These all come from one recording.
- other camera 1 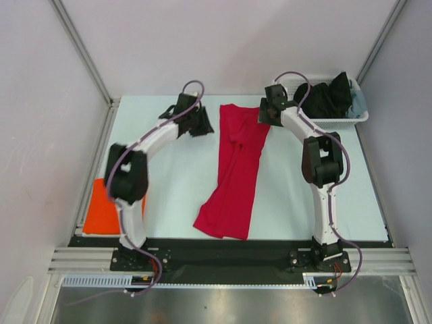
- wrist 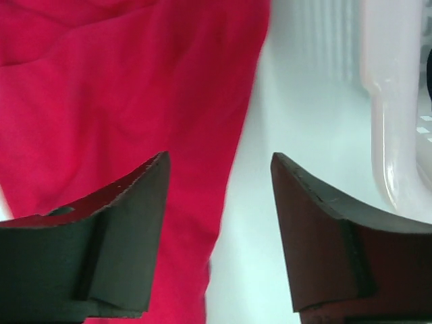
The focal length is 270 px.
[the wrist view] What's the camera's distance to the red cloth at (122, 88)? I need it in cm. 22
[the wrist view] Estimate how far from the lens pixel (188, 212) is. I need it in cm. 23
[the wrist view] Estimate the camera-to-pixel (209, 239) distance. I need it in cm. 24
